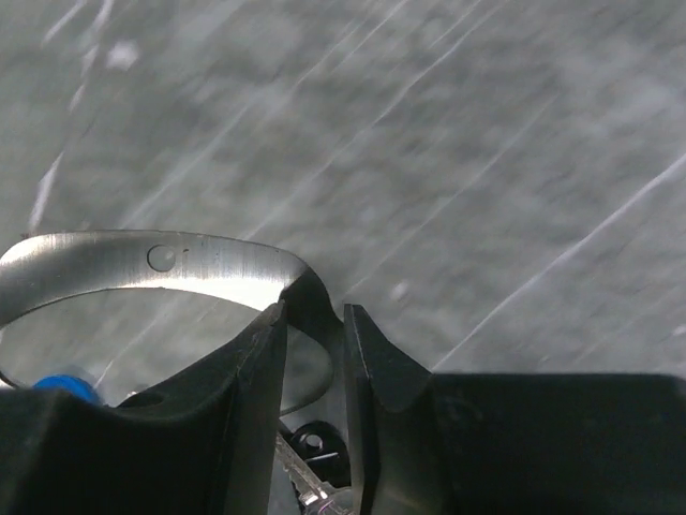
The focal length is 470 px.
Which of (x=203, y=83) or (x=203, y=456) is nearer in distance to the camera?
(x=203, y=456)

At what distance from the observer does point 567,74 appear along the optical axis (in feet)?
0.464

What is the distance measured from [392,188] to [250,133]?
47 mm

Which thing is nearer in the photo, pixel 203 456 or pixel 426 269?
pixel 203 456

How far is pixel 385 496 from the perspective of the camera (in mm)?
63

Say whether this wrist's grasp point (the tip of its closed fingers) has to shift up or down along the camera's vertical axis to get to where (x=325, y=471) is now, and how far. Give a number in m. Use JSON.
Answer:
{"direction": "down", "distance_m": 0.058}

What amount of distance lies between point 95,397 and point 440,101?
14.9 centimetres

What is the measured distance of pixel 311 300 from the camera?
153mm

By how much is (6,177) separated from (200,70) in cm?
6.9

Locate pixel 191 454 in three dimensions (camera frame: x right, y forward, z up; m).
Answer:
(-0.018, 0.054, -0.023)

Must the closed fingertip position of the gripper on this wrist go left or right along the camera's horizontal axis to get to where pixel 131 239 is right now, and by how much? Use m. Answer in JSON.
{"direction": "left", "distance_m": 0.059}

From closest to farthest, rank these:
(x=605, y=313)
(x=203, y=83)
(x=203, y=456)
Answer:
(x=203, y=456)
(x=203, y=83)
(x=605, y=313)

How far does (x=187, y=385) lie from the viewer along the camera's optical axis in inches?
3.18

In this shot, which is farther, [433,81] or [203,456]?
[433,81]

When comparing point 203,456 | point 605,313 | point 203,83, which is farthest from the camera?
point 605,313

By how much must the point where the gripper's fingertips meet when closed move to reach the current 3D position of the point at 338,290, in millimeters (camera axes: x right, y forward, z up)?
(7, 4, 7)

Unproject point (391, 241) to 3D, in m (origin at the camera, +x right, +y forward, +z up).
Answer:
(0.016, 0.150, 0.005)

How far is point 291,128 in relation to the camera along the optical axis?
141mm

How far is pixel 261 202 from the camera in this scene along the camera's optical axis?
146 mm

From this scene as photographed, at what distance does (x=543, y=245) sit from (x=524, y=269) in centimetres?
1.0

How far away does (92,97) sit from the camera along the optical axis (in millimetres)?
137

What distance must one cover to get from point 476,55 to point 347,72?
0.128ft

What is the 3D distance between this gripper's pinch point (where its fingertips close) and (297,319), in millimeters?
9

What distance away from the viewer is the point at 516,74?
0.463ft

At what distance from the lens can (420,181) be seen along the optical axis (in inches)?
5.77

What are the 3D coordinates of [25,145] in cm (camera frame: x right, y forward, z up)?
(-9.7, 13.9, 3.4)

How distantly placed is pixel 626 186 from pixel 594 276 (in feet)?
0.100
